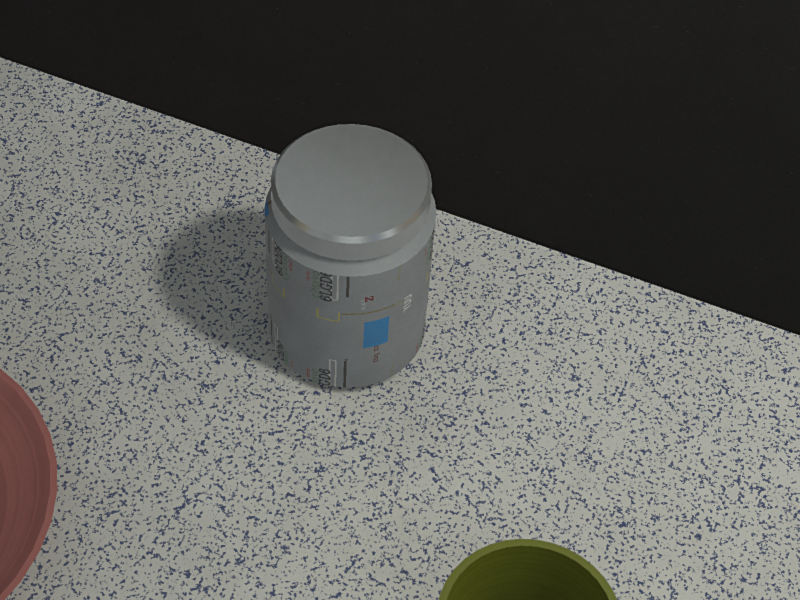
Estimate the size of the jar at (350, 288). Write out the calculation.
Real span ~ 12.2 cm
Endpoints: (350, 124), (350, 386)
Apparent span = 386 - 124 = 262 px
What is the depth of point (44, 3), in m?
1.28
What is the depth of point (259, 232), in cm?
79.7
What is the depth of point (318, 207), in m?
0.67
